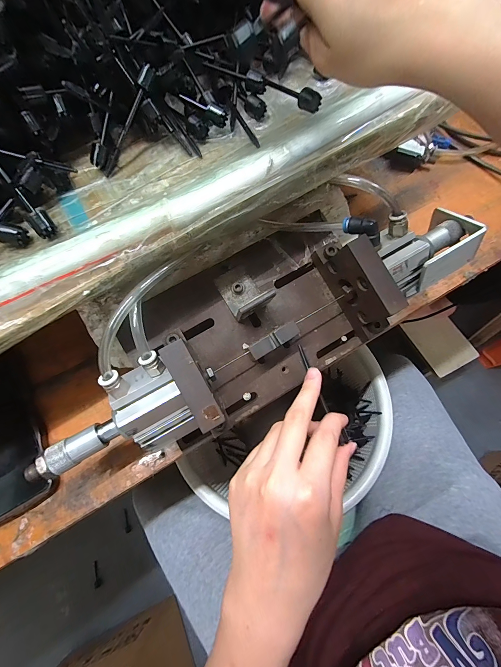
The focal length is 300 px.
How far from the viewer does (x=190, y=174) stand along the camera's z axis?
248mm

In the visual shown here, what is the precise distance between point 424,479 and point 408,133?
16.08 inches

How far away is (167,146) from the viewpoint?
265 millimetres

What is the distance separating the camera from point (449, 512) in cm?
36.0

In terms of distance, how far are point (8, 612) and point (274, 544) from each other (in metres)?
1.182

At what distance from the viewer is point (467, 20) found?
0.159 metres

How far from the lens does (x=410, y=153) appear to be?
403mm

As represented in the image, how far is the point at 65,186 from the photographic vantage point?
243mm

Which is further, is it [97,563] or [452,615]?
[97,563]

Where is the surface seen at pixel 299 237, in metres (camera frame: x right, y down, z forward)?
(0.053, -0.102, 0.318)

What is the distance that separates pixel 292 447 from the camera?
18.8 cm

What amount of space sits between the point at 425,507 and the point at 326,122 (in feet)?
1.430

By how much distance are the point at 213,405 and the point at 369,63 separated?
248 millimetres

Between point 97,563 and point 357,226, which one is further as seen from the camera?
point 97,563

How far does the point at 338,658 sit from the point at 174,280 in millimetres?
390

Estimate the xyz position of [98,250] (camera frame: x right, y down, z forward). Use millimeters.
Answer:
(-106, -58, 207)

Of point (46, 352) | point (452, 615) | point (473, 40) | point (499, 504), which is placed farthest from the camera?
point (499, 504)

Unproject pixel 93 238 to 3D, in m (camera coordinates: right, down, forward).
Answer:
(-0.108, -0.065, 0.204)

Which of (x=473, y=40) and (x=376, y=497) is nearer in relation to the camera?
(x=473, y=40)

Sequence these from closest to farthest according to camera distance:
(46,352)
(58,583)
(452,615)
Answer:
1. (452,615)
2. (46,352)
3. (58,583)

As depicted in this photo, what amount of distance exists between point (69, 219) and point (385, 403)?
0.479 m

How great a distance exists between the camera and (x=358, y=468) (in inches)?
18.51

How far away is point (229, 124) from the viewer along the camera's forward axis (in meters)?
0.262
